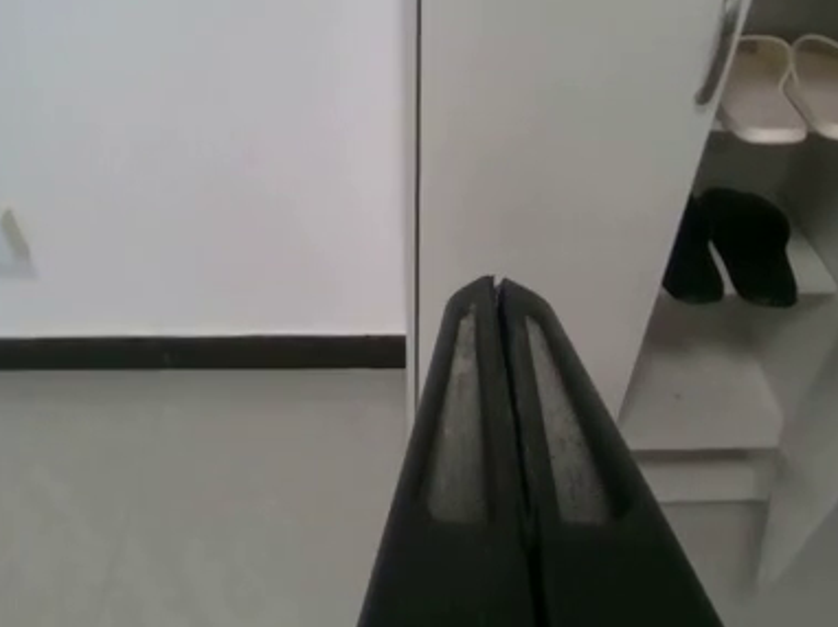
What's the z-distance of the black slipper seen at x=751, y=229 from the camera (cm)? No need to be exact. Return JSON.
Answer: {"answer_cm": 98}
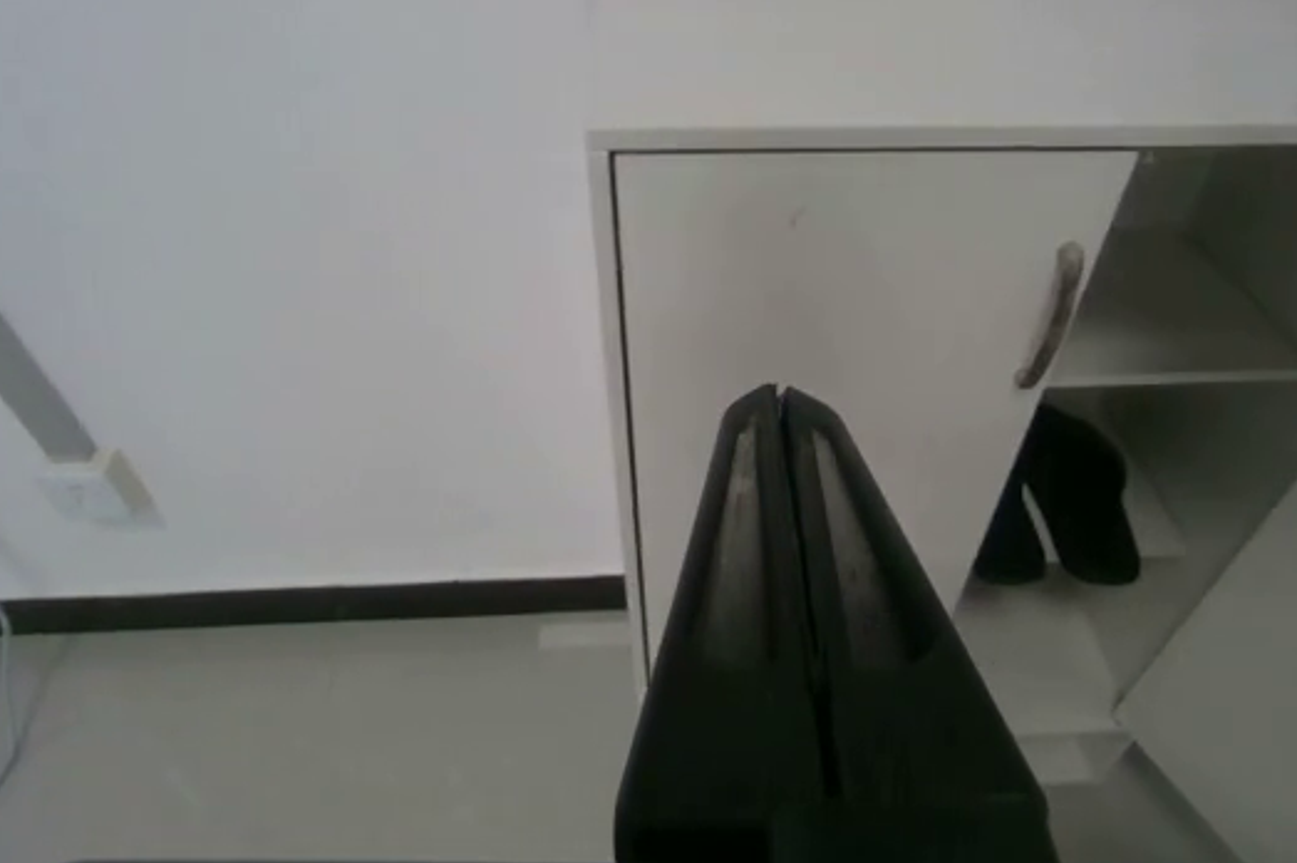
What's the z-distance of the white wall socket seen at x=97, y=492 from the camera (cm)? No need to be exact. Return JSON.
Answer: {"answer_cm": 92}
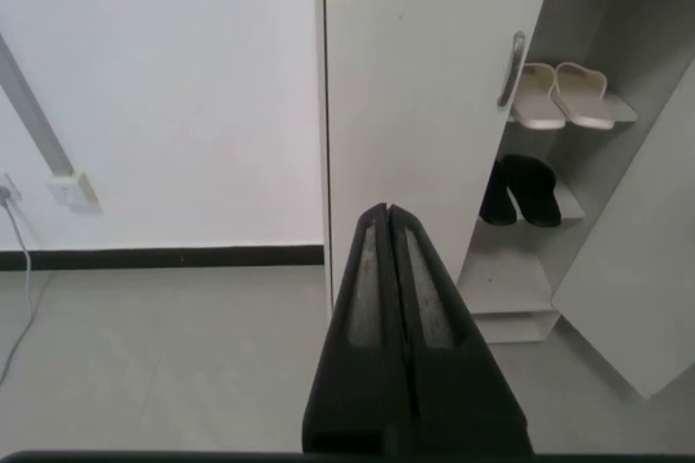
What's the z-distance of the black slipper seen at x=530, y=175 from the camera (cm)? No need to be exact. Return JSON.
Answer: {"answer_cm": 96}
